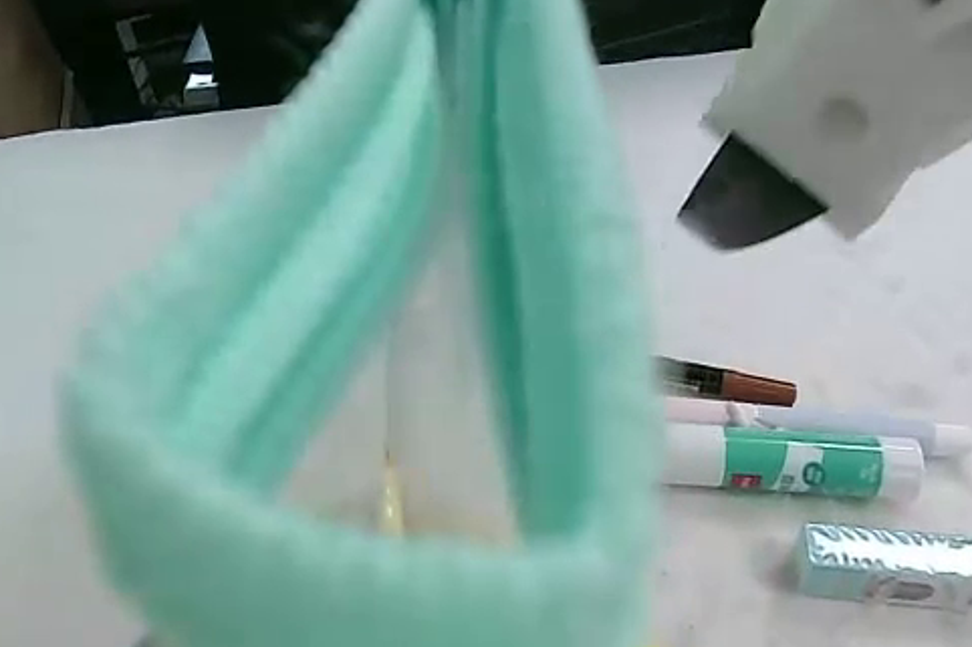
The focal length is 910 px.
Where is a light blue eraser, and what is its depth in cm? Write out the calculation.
Position in the image: (912, 569)
Edges: (903, 605), (911, 531)
Span in pixels = sqrt((911 - 903)^2 + (605 - 531)^2) = 74 px
Real span: about 2.1 cm
Depth = focal length * real span / span in pixels = 910 * 2.1 / 74 = 25.8 cm
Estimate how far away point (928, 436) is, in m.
0.312
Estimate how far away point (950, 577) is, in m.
0.262
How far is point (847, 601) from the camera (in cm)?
26.8
